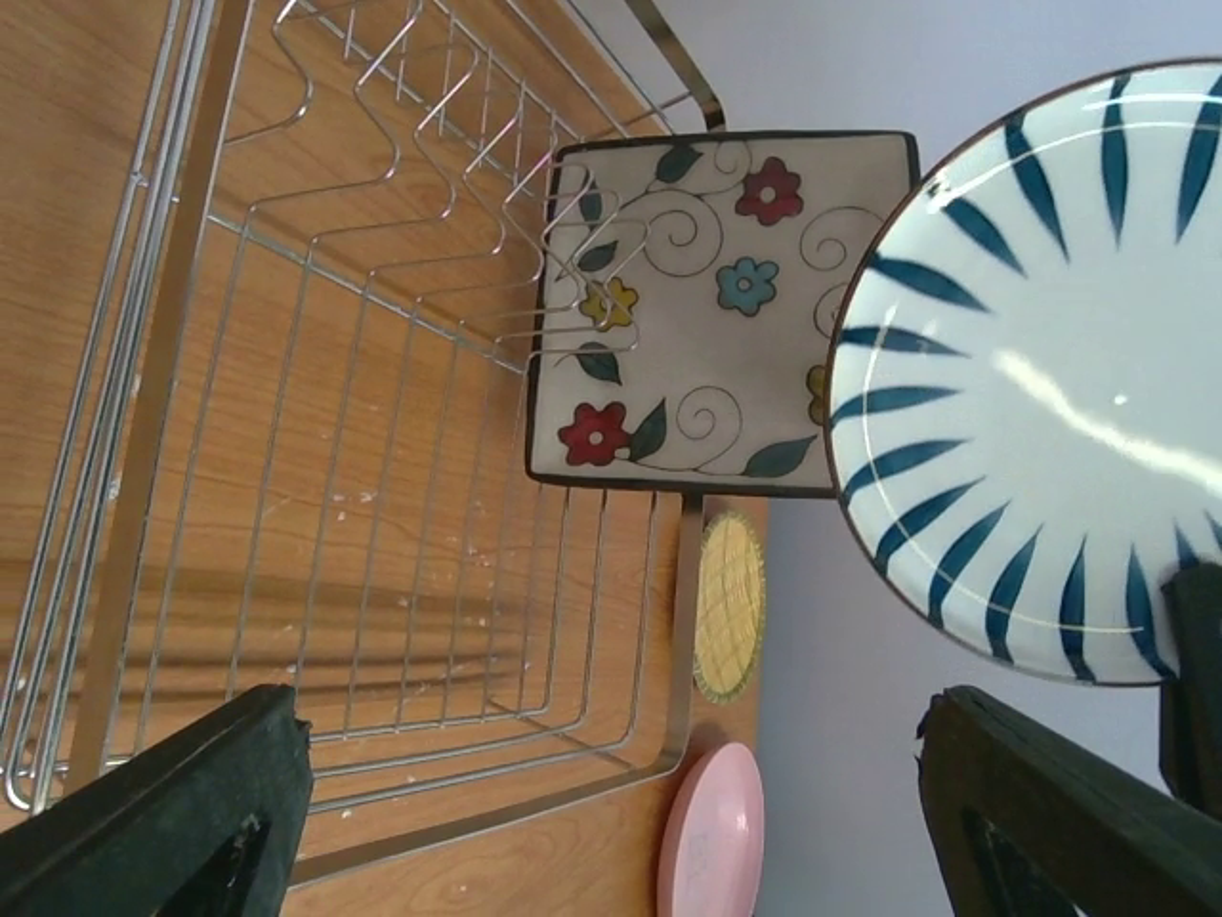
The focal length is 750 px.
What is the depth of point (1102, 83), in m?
0.22
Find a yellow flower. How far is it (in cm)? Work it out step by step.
Position in the image: (613, 314)
Opposite edges: (588, 290), (630, 320)
Span in the image = √((630 - 588)² + (320 - 290)²) = 52 px
True span ≈ 3.1 cm
Distance from the camera = focal length × true span / span in the image = 750 × 3.1 / 52 = 44.7 cm
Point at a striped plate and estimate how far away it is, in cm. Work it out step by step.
Position in the image: (1024, 392)
Opposite edges: (1024, 107), (1024, 669)
Span in the image = 669 - 107 = 562 px
True span ≈ 18.8 cm
Distance from the camera = focal length × true span / span in the image = 750 × 18.8 / 562 = 25.1 cm
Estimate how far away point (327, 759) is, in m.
0.34
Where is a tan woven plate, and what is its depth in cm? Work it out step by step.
Position in the image: (732, 554)
Opposite edges: (726, 702), (736, 513)
Span in the image = √((736 - 726)² + (702 - 513)²) = 189 px
True span ≈ 17.6 cm
Distance from the camera = focal length × true span / span in the image = 750 × 17.6 / 189 = 69.8 cm
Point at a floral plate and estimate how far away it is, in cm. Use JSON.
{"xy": [707, 253], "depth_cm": 43.5}
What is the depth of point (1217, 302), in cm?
24.6
